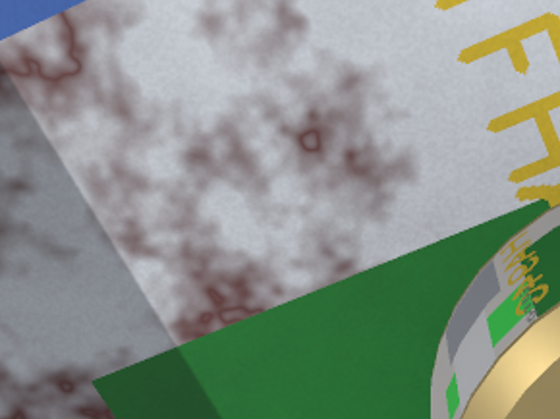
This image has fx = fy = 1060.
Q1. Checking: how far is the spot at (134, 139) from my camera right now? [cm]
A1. 17 centimeters.

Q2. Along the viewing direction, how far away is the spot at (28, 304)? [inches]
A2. Approximately 7 inches.

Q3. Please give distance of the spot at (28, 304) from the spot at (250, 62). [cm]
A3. I get 6 centimeters.

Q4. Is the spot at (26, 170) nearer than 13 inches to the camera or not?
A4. yes

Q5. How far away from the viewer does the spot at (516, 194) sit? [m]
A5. 0.17 meters, roughly.

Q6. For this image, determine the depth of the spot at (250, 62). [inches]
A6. Looks like 6 inches.

